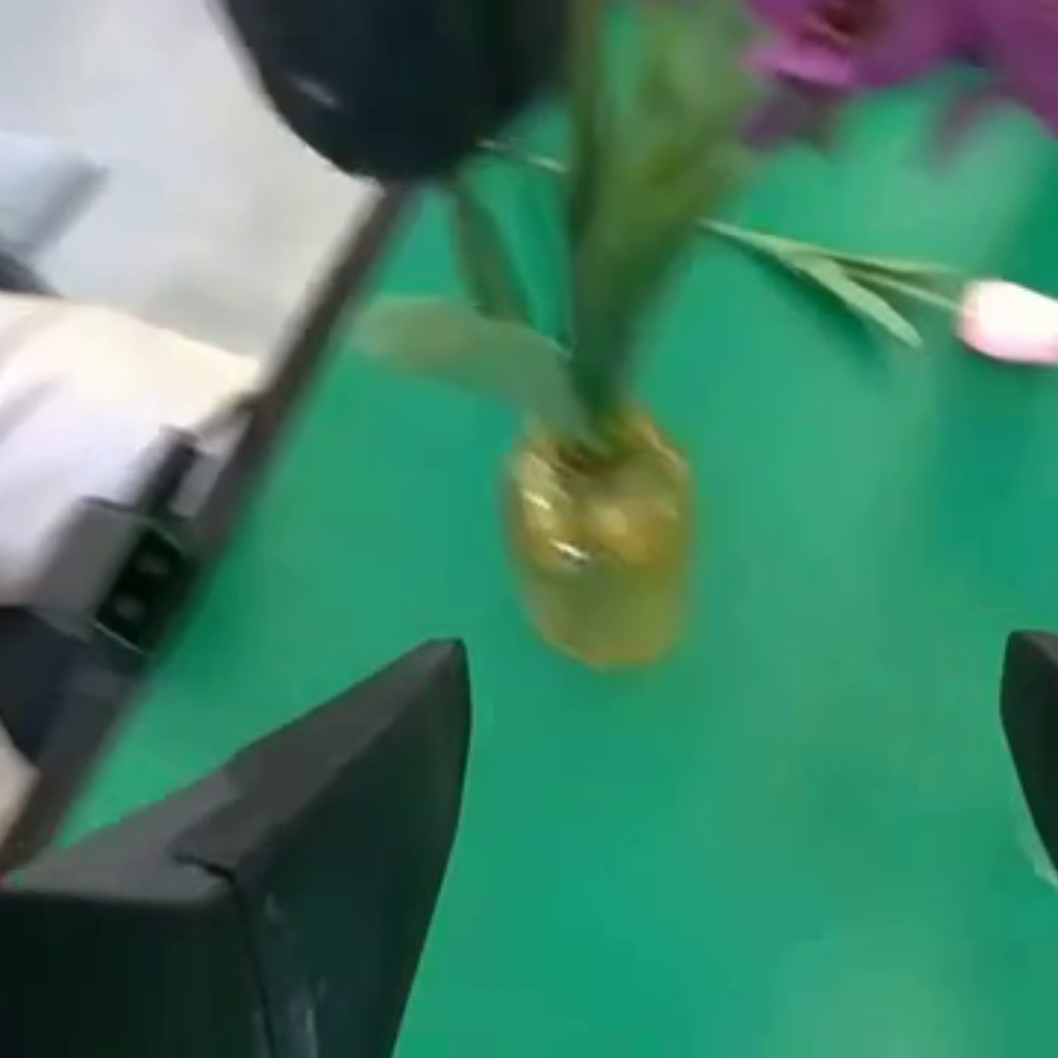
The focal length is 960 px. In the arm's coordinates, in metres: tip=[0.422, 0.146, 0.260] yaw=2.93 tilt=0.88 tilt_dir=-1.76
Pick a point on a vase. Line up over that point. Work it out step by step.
Vase: pixel (598, 498)
Where the gripper would land: (679, 945)
Gap right in the image ~ -0.024 m
Gap up in the image ~ 0.113 m
Image right, in the arm's axes = (cos(yaw), sin(yaw)) = (cos(2.93), sin(2.93)) = (-0.978, 0.210)
Image up, in the arm's axes = (-sin(yaw), cos(yaw)) = (-0.210, -0.978)
Move = gap right * image right + gap up * image up = -0.024 * (-0.978, 0.210) + 0.113 * (-0.210, -0.978) = (0.000, -0.116) m
Goal = tip + move = (0.422, 0.146) + (0.000, -0.116) = (0.422, 0.030) m
Length of the move = sqrt(0.000**2 + (-0.116)**2) = 0.116 m
Lined up already (within 0.02 m)? 0.116 >= 0.02, so no
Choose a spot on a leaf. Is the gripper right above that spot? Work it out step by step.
Leaf: pixel (474, 351)
Where the gripper would land: (679, 945)
Gap right in the image ~ -0.043 m
Gap up in the image ~ 0.086 m
Image right, in the arm's axes = (cos(yaw), sin(yaw)) = (cos(2.93), sin(2.93)) = (-0.978, 0.210)
Image up, in the arm's axes = (-sin(yaw), cos(yaw)) = (-0.210, -0.978)
Move = gap right * image right + gap up * image up = -0.043 * (-0.978, 0.210) + 0.086 * (-0.210, -0.978) = (0.024, -0.093) m
Goal = tip + move = (0.422, 0.146) + (0.024, -0.093) = (0.446, 0.053) m
Length of the move = sqrt(0.024**2 + (-0.093)**2) = 0.096 m
Lined up (within 0.02 m)? 0.096 >= 0.02, so no
